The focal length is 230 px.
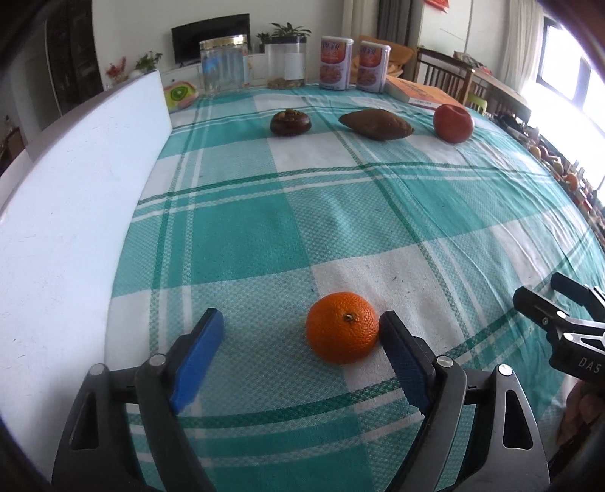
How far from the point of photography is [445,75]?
4.281 ft

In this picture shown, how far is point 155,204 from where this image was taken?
0.173 meters

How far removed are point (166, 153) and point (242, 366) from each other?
25.0 centimetres

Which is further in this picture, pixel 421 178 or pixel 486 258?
pixel 421 178

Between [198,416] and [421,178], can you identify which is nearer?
[198,416]

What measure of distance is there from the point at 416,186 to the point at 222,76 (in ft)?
1.280

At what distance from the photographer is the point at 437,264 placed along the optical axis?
14.1cm

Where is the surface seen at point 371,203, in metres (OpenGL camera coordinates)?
(0.057, 0.037, -0.177)

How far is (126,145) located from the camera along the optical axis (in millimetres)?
148

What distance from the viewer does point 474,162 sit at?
0.247 meters

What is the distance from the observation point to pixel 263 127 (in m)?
0.259

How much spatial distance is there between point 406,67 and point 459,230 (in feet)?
8.278

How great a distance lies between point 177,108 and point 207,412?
0.438 meters

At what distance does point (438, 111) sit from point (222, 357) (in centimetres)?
39.2

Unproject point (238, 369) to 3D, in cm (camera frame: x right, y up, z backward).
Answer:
(-3.0, -5.9, -10.2)

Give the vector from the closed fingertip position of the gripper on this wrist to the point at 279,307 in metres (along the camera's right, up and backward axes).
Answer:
(-0.011, 0.004, 0.007)

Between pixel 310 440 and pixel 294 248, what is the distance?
0.111m

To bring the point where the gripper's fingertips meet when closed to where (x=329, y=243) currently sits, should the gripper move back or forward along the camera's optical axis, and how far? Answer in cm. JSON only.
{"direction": "forward", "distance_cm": 1.9}

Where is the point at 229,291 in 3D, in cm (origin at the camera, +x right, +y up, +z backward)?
(-4.0, -2.4, -12.8)

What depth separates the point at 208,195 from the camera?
0.588ft

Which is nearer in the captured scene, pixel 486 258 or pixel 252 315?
pixel 252 315

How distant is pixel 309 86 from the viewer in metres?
0.400

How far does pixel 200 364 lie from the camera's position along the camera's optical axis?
0.265 ft

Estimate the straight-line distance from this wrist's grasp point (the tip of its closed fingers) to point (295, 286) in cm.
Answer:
1.5

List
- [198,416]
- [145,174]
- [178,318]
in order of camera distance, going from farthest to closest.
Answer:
1. [145,174]
2. [178,318]
3. [198,416]

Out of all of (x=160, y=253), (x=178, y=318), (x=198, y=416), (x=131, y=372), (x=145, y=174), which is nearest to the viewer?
(x=131, y=372)

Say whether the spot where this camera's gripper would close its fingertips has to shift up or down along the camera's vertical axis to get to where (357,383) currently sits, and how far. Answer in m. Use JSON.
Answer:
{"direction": "down", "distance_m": 0.030}
